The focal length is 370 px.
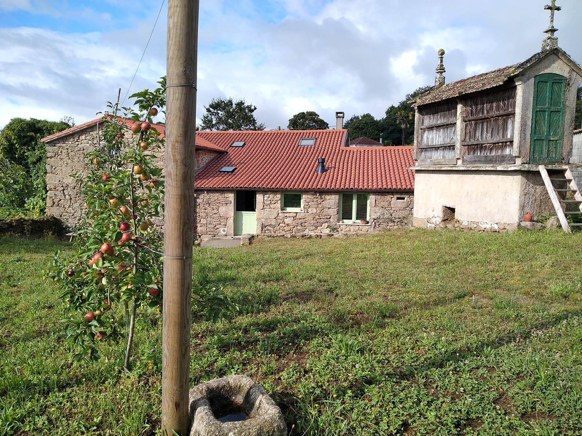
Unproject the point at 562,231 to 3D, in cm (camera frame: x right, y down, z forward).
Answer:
(643, 31, 883)

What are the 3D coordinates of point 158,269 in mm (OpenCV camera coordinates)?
(-1040, 406, 2918)

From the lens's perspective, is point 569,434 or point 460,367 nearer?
point 569,434

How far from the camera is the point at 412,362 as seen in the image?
3.50 metres

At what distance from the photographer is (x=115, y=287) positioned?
3082 mm

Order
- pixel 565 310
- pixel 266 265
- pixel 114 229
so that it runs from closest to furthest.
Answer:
pixel 114 229
pixel 565 310
pixel 266 265

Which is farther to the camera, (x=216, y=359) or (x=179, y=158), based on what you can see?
(x=216, y=359)

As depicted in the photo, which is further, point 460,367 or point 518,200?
point 518,200

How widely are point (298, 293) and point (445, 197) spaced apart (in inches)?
303

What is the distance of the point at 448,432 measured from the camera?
261 centimetres

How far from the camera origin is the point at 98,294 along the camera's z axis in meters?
3.04

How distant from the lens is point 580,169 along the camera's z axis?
1375 cm

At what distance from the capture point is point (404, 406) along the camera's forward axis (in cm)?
288

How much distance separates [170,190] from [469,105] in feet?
35.3

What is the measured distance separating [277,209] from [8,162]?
1111 centimetres

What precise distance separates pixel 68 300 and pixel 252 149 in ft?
51.3

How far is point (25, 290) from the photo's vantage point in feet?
19.6

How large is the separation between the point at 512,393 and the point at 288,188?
11.7 m

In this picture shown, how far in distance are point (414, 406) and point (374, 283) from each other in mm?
3345

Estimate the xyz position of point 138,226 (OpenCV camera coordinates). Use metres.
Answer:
(-1.23, 0.07, 3.02)

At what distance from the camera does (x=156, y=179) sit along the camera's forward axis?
3.09 meters

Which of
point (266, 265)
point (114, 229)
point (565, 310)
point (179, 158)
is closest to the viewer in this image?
point (179, 158)

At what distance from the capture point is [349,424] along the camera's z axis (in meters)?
2.68
